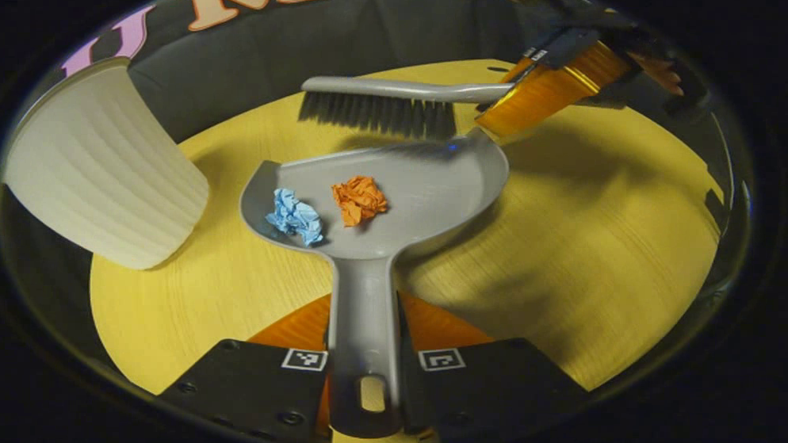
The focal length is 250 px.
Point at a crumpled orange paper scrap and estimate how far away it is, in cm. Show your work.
Pixel: (358, 199)
Opposite edges: (339, 208), (381, 191)
Apparent size = sqrt((381 - 339)^2 + (208 - 191)^2) = 45 px
Actual size: about 3.7 cm
Depth = focal length * actual size / apparent size = 250 * 3.7 / 45 = 20.6 cm
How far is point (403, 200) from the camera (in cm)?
20.9
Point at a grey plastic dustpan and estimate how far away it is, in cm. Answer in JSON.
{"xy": [420, 196], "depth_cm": 20.9}
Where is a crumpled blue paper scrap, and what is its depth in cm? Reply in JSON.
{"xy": [294, 215], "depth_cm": 20.0}
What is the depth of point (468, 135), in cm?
22.4
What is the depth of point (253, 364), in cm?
6.1
